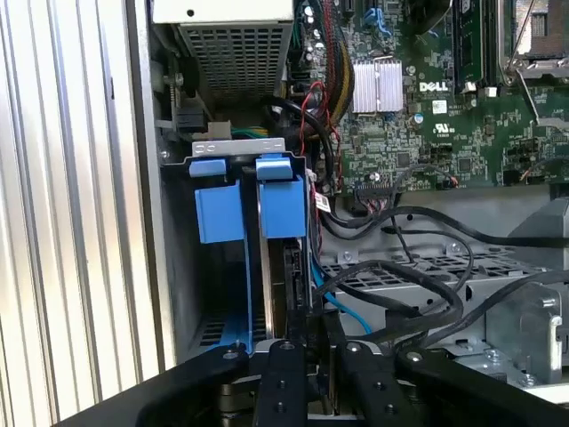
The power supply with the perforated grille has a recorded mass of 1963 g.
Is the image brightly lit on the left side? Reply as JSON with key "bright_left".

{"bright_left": true}

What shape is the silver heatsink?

Roughly square, with fins

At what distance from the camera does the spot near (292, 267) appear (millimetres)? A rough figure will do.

roughly 177 mm

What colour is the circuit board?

Green

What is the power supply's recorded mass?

1963 g

